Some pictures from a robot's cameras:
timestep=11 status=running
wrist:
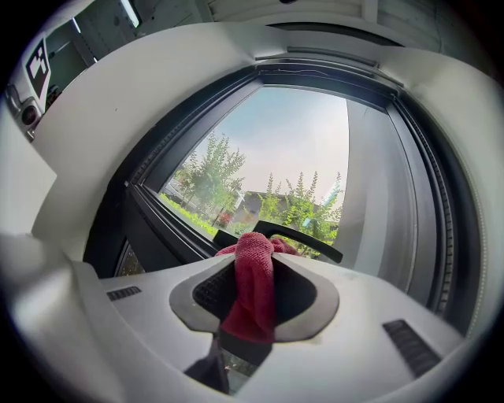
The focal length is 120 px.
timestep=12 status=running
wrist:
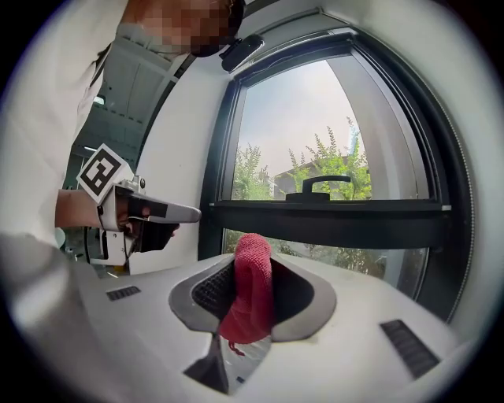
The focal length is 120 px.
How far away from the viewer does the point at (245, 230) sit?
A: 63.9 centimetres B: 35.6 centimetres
B
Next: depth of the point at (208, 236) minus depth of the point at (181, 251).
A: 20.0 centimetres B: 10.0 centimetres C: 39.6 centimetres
B
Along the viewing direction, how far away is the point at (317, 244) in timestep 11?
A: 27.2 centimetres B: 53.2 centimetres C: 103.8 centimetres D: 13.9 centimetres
D
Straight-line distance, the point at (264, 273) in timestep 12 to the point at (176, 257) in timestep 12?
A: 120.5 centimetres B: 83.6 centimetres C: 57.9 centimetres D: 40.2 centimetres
D
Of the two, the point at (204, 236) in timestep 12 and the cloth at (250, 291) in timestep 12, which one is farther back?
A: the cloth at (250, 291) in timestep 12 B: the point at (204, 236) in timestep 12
B
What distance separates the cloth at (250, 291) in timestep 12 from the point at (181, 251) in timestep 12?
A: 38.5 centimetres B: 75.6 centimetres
A
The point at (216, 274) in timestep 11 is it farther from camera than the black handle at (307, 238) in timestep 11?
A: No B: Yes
A
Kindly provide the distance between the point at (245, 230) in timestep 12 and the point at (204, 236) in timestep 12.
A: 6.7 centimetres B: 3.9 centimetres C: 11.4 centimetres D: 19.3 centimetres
D
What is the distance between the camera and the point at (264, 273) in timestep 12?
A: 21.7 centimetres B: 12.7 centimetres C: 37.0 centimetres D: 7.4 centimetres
D
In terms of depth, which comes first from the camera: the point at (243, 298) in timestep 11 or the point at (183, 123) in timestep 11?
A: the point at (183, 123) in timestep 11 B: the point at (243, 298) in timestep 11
B
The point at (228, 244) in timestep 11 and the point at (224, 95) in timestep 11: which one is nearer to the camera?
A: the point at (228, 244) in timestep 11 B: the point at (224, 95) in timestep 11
A
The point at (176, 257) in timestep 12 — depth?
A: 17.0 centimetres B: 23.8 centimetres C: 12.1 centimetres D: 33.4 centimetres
D
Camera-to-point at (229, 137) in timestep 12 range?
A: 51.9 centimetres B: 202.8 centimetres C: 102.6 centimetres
A
